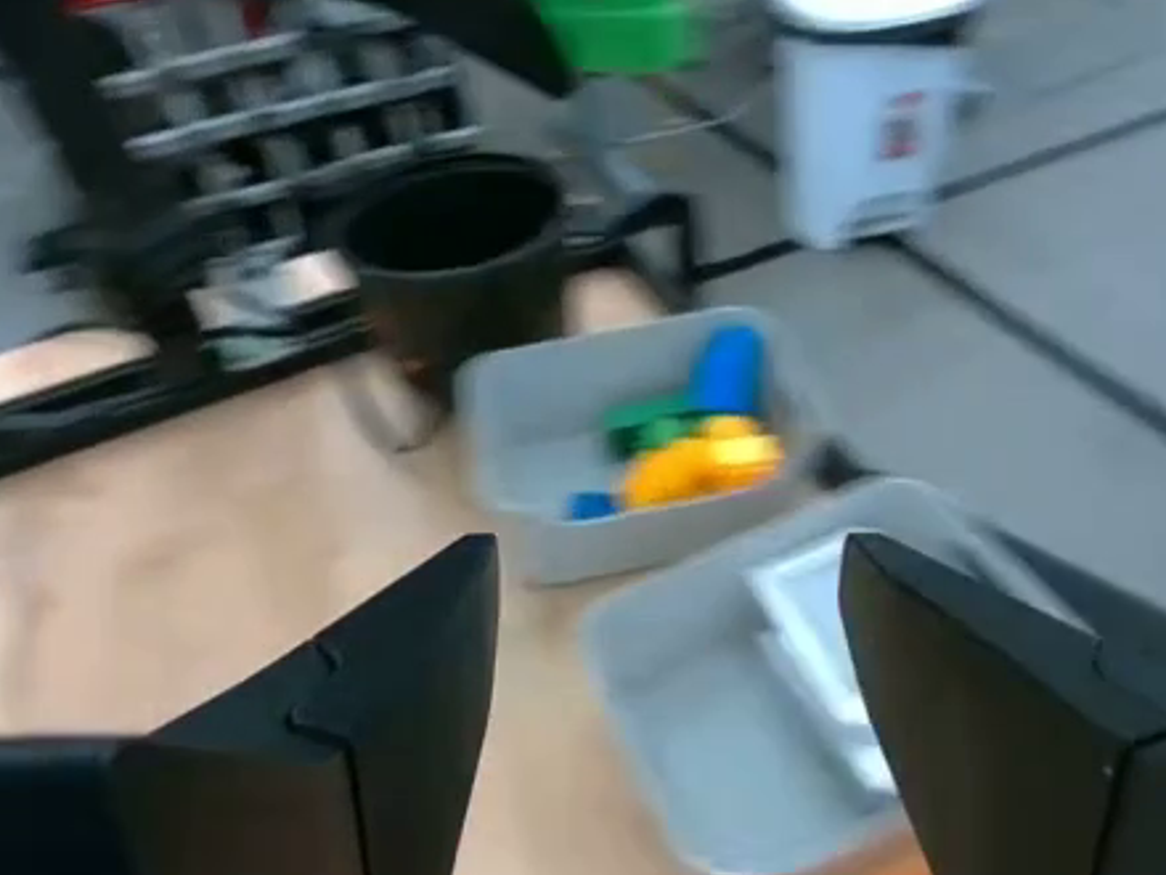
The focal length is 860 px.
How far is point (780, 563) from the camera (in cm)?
42.7
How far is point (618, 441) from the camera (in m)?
0.564
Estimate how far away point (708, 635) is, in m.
0.444
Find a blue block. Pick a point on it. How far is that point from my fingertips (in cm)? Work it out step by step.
Where the fingertips would meet: at (669, 568), depth ≈ 10.9 cm
Blue block: at (732, 353), depth ≈ 53.7 cm
Ahead = object depth − fingertip depth = 53.7 − 10.9 = 42.8 cm
Right of the fingertips ≈ 8.1 cm
Down from the fingertips ≈ -6.1 cm
Total distance = √(ahead² + right² + down²) = √(42.8² + 8.1² + (-6.1)²) = 44.0 cm
